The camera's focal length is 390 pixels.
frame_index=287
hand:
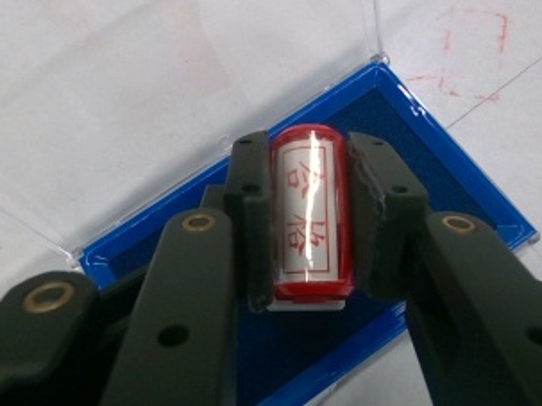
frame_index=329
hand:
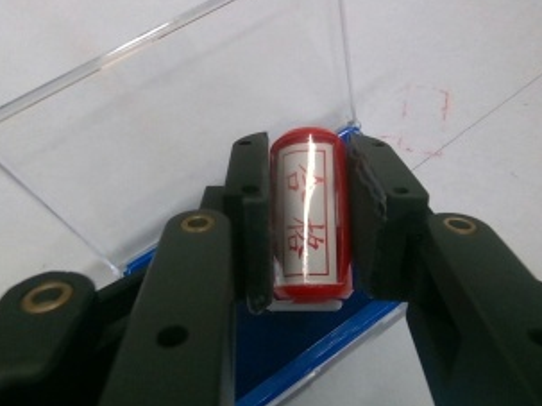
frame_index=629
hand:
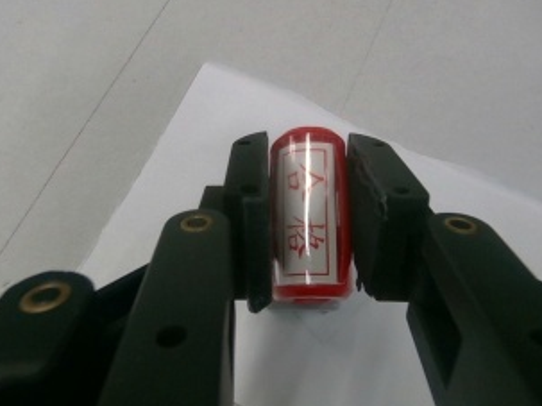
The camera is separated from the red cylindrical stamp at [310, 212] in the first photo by 10 centimeters.
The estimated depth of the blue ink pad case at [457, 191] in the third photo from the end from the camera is 13 centimeters.
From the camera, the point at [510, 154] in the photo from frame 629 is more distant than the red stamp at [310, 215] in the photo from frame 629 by 5 centimeters.
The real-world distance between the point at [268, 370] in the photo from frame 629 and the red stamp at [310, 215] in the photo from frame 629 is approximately 6 centimeters.
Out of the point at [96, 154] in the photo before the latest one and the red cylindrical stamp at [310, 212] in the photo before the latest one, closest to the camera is the red cylindrical stamp at [310, 212] in the photo before the latest one.
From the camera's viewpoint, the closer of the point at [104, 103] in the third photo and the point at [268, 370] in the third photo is the point at [268, 370] in the third photo.
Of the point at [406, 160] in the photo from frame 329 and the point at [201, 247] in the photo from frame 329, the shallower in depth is the point at [201, 247] in the photo from frame 329.
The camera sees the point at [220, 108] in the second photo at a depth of 22 centimeters.
